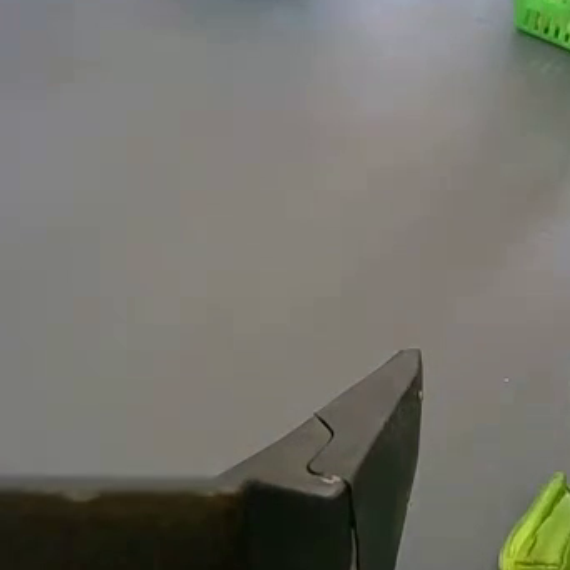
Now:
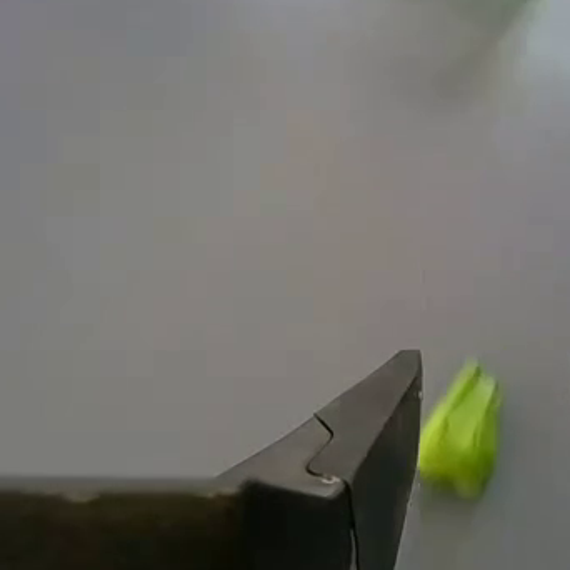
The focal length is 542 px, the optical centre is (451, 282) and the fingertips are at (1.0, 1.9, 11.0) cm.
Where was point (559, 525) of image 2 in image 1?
out of view
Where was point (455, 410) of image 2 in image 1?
[544, 522]
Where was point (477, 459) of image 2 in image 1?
out of view
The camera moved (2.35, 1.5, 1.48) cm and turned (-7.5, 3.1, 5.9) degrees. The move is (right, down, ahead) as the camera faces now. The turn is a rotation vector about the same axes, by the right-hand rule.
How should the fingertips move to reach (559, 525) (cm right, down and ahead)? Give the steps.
Match in image 1: out of view, so can't triangulate
Depth ~ 16.5 cm
Right of the camera = (x - centre x) * depth / focal length = (559 - 451) * 16.5 / 542 = 3.3 cm
Down from the camera = (y - centre y) * depth / focal length = (525 - 282) * 16.5 / 542 = 7.4 cm
Offset = (right, down, depth) - fingertips = (3.3, 7.4, 16.5) - (1.0, 1.9, 11.0) = (2.3, 5.5, 5.5) cm
Between the fingers? no
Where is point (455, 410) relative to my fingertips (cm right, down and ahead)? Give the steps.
Match in image 1: (544, 522)
Lens distortion: small
With the camera's turn undone = (544, 522) rotated by (7.5, -3.1, -5.9) degrees = (530, 431)
Parallax in x = 530 - 455 = 75 px
Pixels from centre = 530 - 451 = 79 px
Depth = (focal length * move right - pixels from centre * move ahead) / parallax = (542 * 2.35 - 79 * 1.48) / 75 = (1273.7 - 116.92) / 75 = 1156.78 / 75 = 15.4 cm
Right of the camera = (x - centre x) * depth / focal length = (455 - 451) * 15.4 / 542 = 0.1 cm
Down from the camera = (y - centre y) * depth / focal length = (410 - 282) * 15.4 / 542 = 3.6 cm
Offset = (right, down, depth) - fingertips = (0.1, 3.6, 15.4) - (1.0, 1.9, 11.0) = (-0.9, 1.7, 4.4) cm
Between the fingers? no
